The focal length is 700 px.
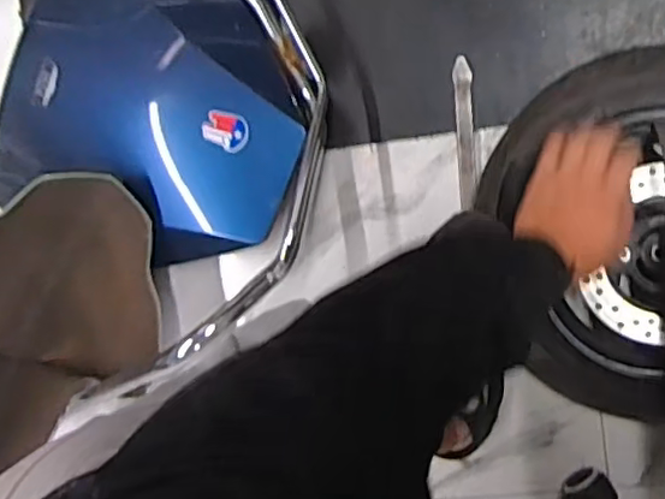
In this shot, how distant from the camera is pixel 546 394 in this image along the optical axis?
77.2cm

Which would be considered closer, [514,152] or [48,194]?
[514,152]

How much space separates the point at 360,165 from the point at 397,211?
68 millimetres

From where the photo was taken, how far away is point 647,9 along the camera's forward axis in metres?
0.702

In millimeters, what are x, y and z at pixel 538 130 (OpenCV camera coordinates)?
(205, -119, 667)

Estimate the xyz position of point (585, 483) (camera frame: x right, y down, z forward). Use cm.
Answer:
(27.5, 25.8, 72.0)

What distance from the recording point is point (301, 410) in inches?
12.29

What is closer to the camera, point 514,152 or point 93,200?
point 514,152

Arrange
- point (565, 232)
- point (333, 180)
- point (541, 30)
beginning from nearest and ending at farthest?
point (565, 232)
point (541, 30)
point (333, 180)

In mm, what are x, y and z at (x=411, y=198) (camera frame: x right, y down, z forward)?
(94, -58, 802)

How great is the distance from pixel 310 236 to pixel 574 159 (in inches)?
13.34

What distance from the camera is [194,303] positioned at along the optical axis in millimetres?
917

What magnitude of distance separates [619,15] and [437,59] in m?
0.205

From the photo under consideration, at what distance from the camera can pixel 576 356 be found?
27.36 inches

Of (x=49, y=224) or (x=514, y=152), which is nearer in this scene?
(x=514, y=152)

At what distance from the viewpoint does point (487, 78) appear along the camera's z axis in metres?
0.760

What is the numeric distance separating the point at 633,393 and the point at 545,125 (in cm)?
29.6

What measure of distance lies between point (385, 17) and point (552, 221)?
329mm

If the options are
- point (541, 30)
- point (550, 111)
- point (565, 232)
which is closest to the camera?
point (565, 232)

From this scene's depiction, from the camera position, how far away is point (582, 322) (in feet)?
2.210

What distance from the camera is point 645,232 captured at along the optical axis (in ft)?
2.112

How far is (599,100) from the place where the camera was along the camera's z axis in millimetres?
650

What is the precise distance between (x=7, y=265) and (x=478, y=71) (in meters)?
0.544
